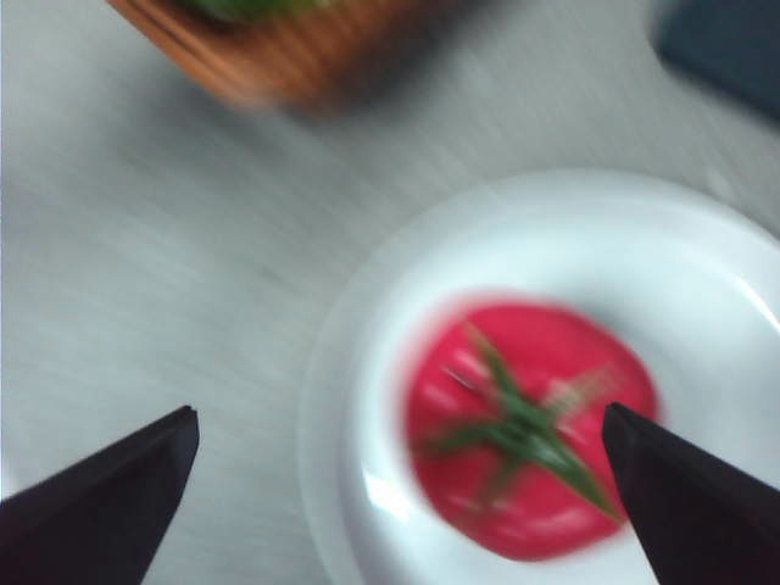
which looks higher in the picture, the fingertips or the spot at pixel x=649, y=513 The fingertips.
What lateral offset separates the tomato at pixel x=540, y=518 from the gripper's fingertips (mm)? 41mm right.
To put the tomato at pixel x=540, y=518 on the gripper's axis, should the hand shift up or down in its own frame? Down.
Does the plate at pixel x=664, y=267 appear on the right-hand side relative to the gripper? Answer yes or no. Yes.
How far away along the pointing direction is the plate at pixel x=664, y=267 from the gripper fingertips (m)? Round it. Approximately 0.09m.
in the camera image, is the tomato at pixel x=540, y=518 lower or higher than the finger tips Lower.
